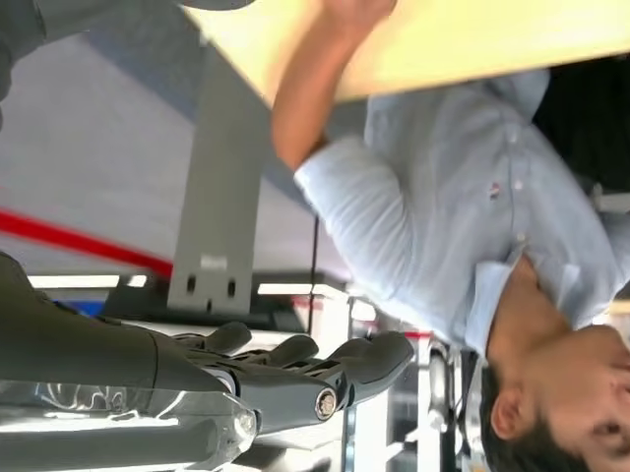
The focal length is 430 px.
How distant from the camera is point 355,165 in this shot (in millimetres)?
521

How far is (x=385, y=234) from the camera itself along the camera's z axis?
1.679 feet

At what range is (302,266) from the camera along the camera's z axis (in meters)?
2.90

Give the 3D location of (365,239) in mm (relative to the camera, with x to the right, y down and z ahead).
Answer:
(61, 4, 512)

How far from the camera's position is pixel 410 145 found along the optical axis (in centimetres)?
59.4

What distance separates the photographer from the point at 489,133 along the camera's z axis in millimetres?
591

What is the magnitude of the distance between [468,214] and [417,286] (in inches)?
4.74

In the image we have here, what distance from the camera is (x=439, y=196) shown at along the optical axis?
55.1cm

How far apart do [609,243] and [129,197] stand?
158.6 cm

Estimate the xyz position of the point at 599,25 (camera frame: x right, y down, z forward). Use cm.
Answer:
(26.4, -19.6, 39.1)

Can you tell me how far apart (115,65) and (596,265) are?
109.5cm

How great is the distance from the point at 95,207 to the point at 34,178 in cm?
26.2

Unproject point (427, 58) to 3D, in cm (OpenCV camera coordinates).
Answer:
(11.8, -18.6, 44.4)

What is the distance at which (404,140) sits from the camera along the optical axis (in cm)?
60.3

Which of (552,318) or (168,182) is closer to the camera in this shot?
(552,318)

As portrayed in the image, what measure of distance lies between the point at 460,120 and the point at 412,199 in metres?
0.15

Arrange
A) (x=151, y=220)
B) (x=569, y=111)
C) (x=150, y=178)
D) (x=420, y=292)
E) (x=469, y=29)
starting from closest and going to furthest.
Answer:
1. (x=469, y=29)
2. (x=420, y=292)
3. (x=569, y=111)
4. (x=150, y=178)
5. (x=151, y=220)

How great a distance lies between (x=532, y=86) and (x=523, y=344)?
412 mm

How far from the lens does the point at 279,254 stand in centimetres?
269.1

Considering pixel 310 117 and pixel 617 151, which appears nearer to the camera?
pixel 310 117

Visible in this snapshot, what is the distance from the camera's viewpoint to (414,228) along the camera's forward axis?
0.53 m

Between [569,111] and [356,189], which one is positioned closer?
[356,189]

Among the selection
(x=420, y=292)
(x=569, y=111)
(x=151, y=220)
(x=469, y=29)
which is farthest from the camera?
(x=151, y=220)
